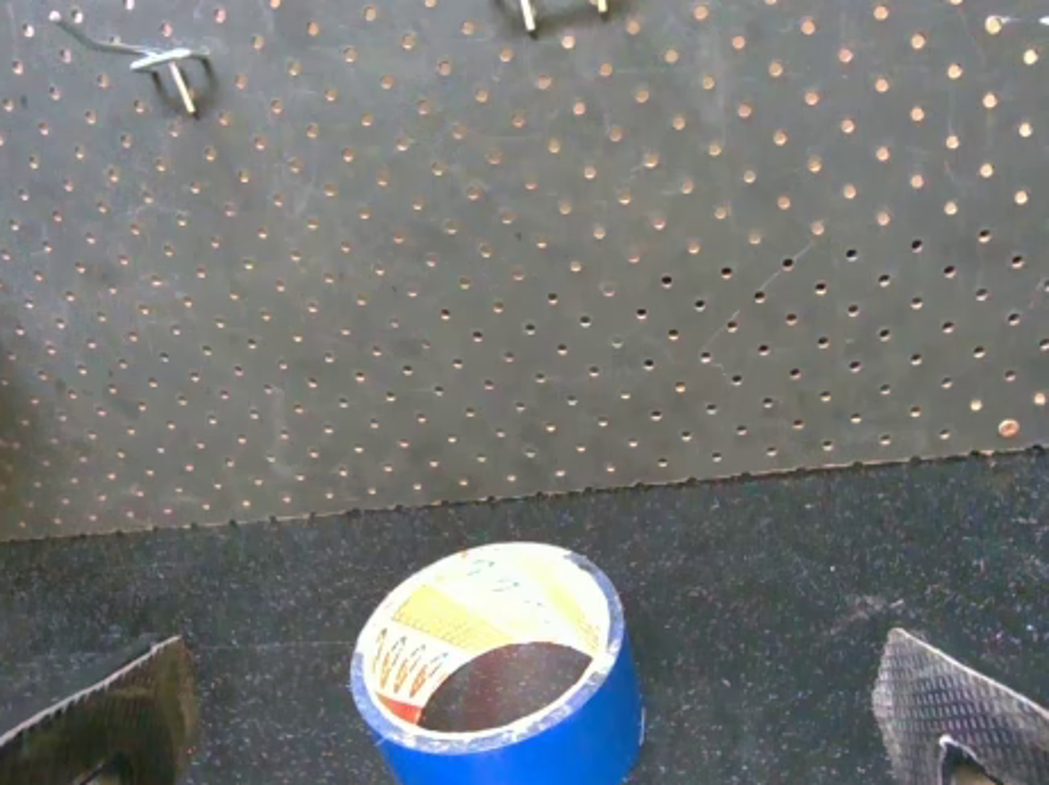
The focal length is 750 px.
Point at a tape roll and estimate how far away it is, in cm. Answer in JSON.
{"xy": [497, 690], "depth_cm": 28.2}
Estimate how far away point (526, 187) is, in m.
0.319
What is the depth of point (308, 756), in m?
0.279
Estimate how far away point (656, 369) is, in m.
0.348
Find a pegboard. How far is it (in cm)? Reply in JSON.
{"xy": [683, 240], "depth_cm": 31.8}
